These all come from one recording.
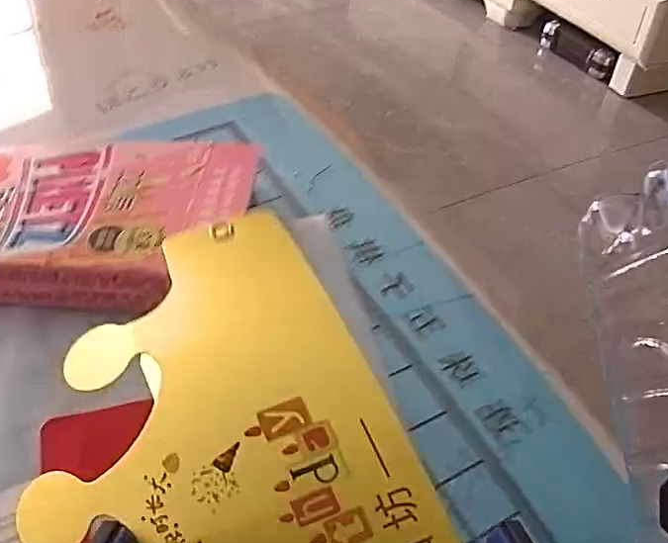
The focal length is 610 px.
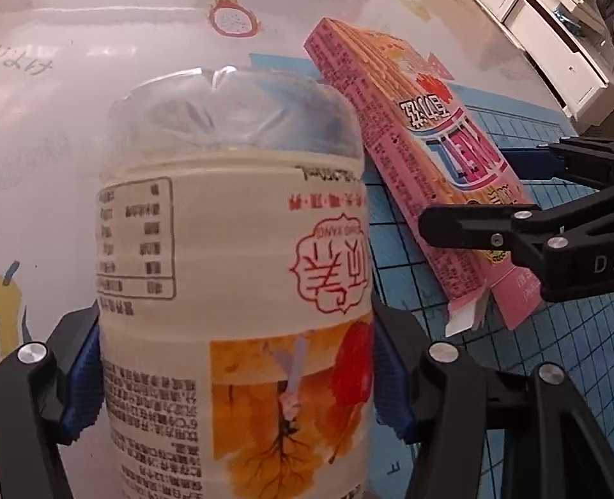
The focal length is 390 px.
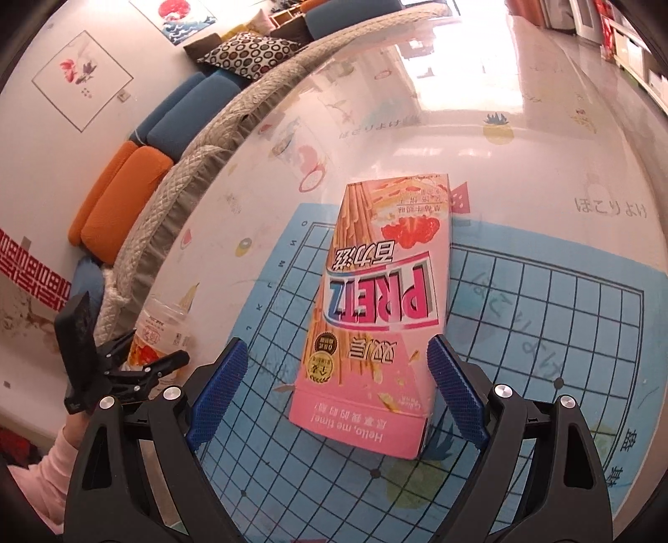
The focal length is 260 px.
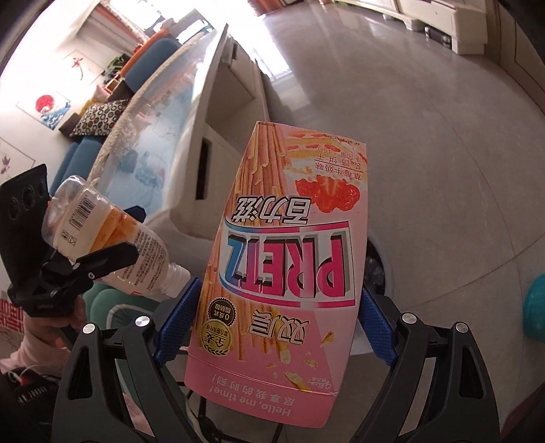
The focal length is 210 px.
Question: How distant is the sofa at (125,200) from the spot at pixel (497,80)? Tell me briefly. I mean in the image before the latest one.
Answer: Straight line: 1.675 m.

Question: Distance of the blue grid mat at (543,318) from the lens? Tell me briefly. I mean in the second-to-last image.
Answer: It's about 0.112 m away.

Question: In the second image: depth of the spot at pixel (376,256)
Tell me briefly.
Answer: About 0.180 m from the camera.

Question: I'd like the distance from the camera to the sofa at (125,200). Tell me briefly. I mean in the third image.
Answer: 1.060 m from the camera.

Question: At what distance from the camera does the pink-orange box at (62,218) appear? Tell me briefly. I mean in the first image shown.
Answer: Looks like 0.229 m.

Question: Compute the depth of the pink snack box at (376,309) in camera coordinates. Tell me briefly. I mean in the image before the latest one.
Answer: Roughly 0.141 m.

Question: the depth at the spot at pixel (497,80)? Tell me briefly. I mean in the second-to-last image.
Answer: I'd say 0.221 m.

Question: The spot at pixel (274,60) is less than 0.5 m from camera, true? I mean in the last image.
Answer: no

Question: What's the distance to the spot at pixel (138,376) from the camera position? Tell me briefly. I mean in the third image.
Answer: I'd estimate 0.178 m.

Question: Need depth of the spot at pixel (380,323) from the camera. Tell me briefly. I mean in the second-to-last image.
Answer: That's 0.136 m.

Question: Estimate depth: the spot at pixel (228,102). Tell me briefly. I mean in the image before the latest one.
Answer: The spot at pixel (228,102) sits about 1.377 m away.

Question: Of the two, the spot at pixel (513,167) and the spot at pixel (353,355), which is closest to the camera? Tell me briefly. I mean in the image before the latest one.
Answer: The closer one is the spot at pixel (353,355).

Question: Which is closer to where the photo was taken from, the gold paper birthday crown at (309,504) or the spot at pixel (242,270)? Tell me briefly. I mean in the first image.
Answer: Closer: the gold paper birthday crown at (309,504)

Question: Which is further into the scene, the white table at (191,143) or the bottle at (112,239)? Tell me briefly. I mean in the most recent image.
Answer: The white table is further.

